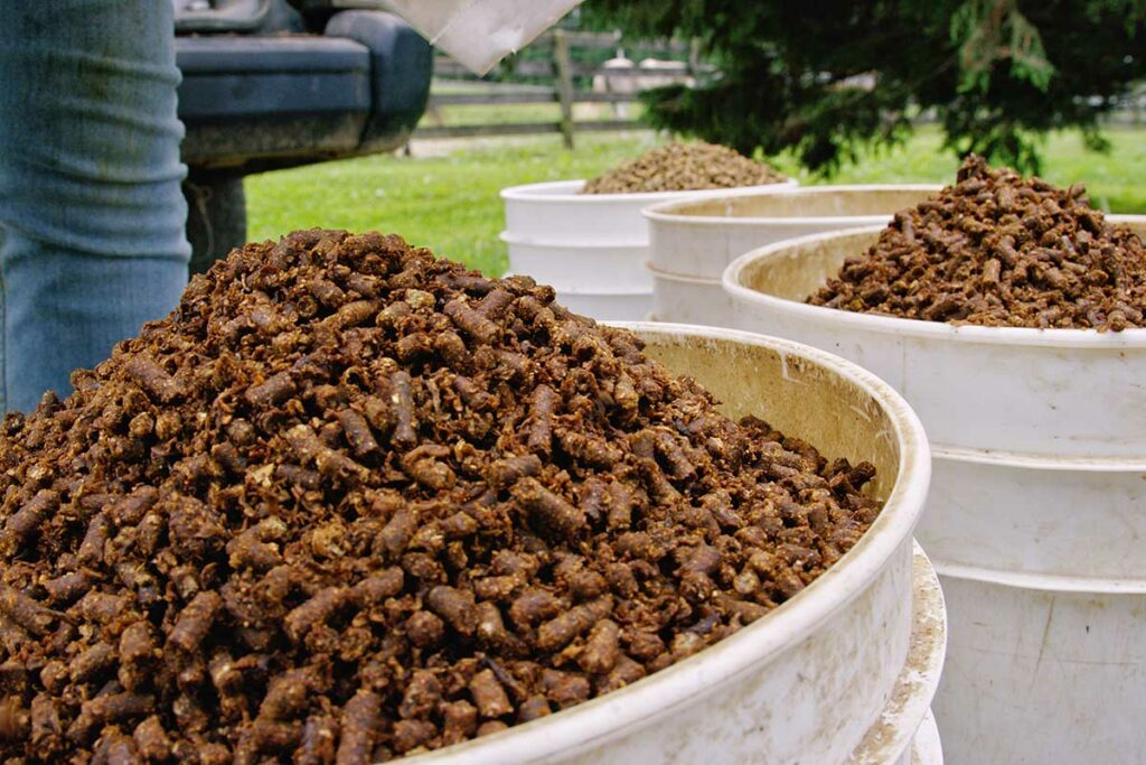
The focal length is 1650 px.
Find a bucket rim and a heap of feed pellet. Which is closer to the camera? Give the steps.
Bucket rim: pixel (785, 221), depth ~ 144.6 cm
Heap of feed pellet: pixel (684, 171), depth ~ 189.8 cm
Comparison: 144.6 < 189.8
Closer: bucket rim
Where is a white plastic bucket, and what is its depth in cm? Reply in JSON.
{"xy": [592, 210], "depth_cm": 170.6}
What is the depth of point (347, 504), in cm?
93.5
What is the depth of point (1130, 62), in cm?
239.1
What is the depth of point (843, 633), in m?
0.89
